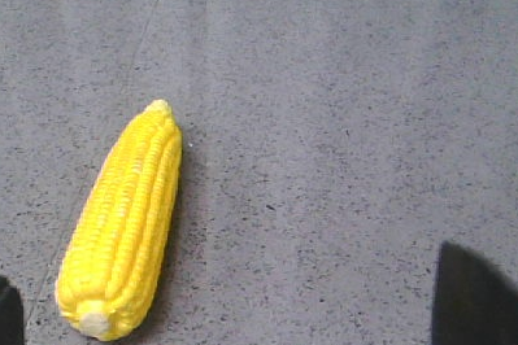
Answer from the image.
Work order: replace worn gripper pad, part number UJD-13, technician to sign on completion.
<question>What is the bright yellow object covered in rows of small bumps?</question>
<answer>It is an ear of corn.</answer>
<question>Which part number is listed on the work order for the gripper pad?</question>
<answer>Part number UJD-13</answer>
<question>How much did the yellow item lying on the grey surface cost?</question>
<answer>I can't tell its price from the photo.</answer>
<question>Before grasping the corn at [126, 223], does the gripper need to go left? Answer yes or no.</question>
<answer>yes</answer>
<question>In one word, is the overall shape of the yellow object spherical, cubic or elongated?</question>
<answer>Elongated</answer>
